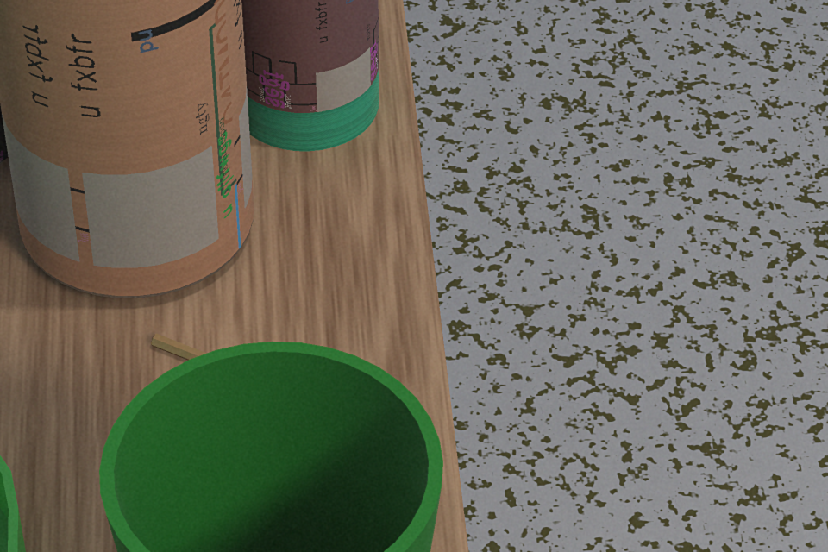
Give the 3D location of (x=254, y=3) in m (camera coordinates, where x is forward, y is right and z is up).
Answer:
(0.706, -0.044, 0.076)

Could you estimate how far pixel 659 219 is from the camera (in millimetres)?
1972

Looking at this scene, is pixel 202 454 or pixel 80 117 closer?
pixel 202 454

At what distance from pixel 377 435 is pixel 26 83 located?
16.0cm

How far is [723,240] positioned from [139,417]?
145.7 centimetres

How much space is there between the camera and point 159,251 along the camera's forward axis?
682mm

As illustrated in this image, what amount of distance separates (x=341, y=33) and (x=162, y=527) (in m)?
0.205

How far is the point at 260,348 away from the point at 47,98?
0.135 meters

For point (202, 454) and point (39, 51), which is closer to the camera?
point (202, 454)

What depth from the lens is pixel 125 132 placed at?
2.131ft

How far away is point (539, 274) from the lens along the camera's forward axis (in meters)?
1.929

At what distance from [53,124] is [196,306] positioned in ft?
0.238

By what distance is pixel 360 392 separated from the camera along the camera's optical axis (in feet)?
1.778

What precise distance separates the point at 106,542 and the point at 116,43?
0.125 meters

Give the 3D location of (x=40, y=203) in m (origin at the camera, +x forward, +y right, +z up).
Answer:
(0.678, -0.100, 0.019)

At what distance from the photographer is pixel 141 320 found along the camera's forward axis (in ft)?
2.271

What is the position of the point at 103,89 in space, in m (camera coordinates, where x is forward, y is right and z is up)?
(0.639, -0.078, 0.047)

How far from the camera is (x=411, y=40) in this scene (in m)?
2.125

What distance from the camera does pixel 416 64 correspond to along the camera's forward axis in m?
2.103

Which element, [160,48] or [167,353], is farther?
[167,353]

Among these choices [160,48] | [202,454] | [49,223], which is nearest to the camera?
[202,454]

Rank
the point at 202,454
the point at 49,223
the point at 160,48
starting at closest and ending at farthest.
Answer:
1. the point at 202,454
2. the point at 160,48
3. the point at 49,223

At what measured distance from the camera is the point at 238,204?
0.694m
